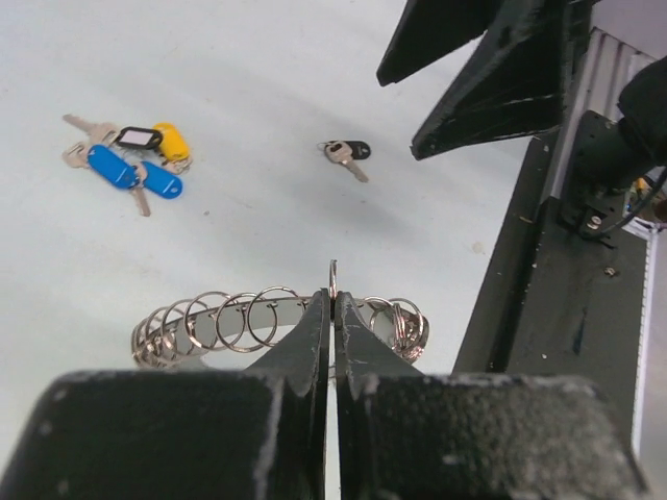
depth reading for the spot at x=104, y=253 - 318 millimeters
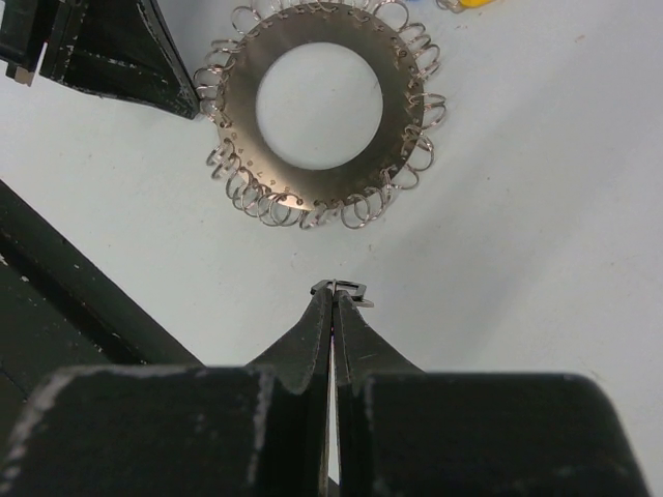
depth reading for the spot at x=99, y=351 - 285 millimeters
